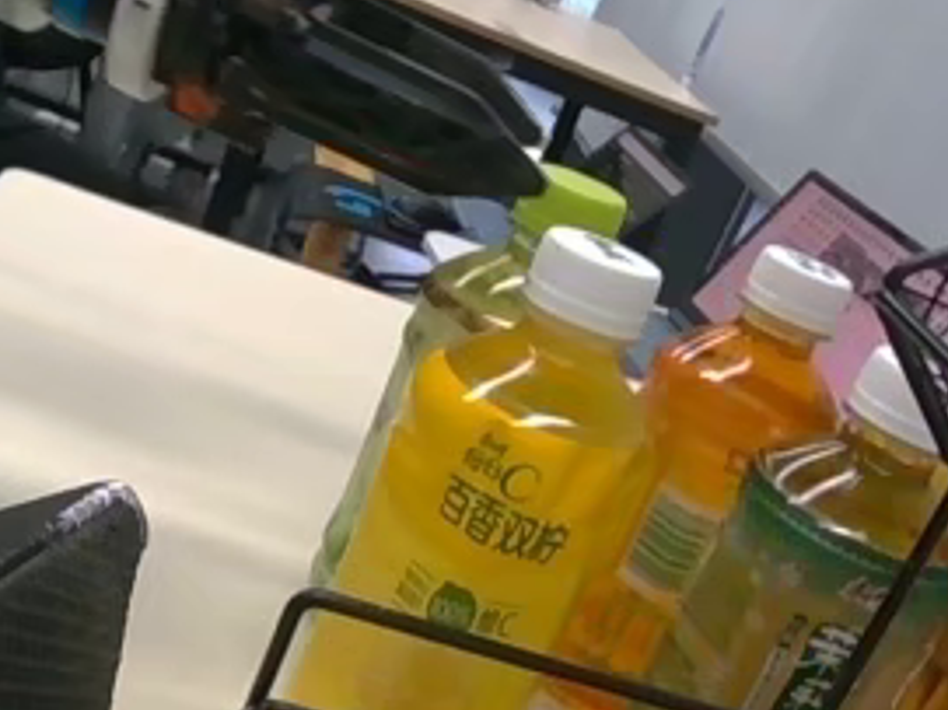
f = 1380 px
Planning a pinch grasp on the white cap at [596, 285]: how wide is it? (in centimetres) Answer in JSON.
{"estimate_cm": 3.0}
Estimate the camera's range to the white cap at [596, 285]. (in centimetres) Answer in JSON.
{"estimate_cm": 31.9}
